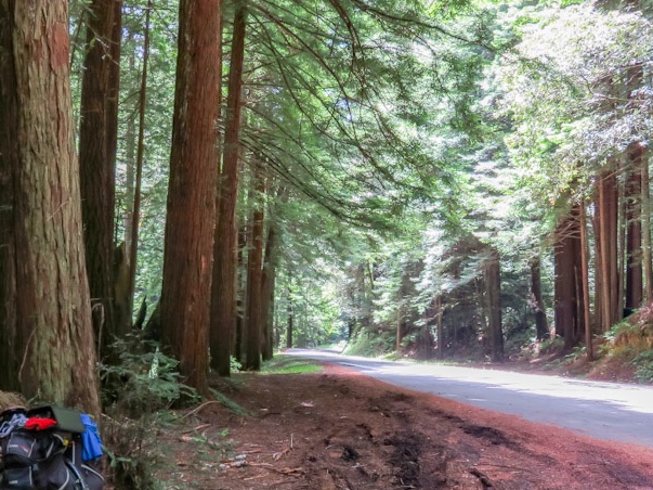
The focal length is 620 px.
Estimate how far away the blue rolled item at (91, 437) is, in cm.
387.3
